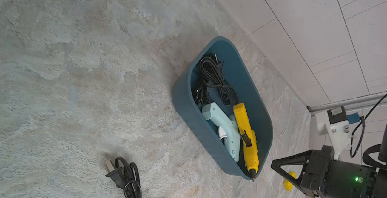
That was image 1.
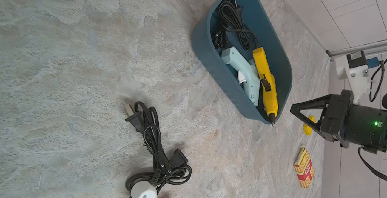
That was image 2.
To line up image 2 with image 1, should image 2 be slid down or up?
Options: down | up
down

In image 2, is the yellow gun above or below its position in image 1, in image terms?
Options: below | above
above

